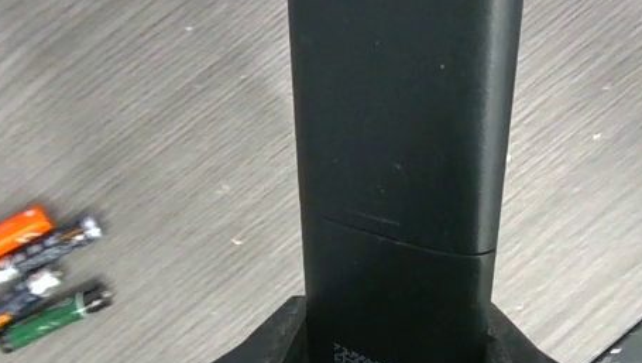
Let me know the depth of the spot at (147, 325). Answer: roughly 0.262 meters
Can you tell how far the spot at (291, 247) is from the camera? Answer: roughly 0.268 meters
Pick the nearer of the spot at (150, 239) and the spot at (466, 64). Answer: the spot at (466, 64)
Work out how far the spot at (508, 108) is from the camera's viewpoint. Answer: roughly 0.089 meters
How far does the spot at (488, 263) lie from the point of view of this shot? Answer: roughly 0.098 meters
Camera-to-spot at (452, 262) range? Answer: roughly 0.097 meters
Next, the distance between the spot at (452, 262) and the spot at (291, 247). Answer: roughly 0.175 meters
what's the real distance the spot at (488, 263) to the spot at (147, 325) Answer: roughly 0.198 meters
